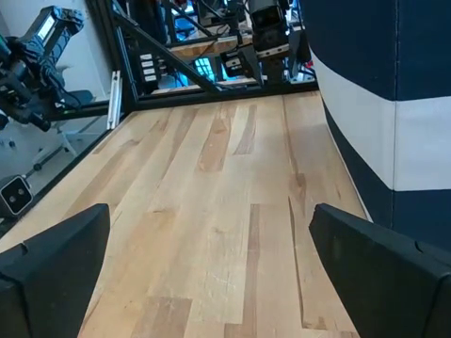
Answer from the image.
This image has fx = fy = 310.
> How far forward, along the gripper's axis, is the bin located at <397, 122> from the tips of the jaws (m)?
0.083 m.
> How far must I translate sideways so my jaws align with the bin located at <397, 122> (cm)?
11.3 cm to the right.
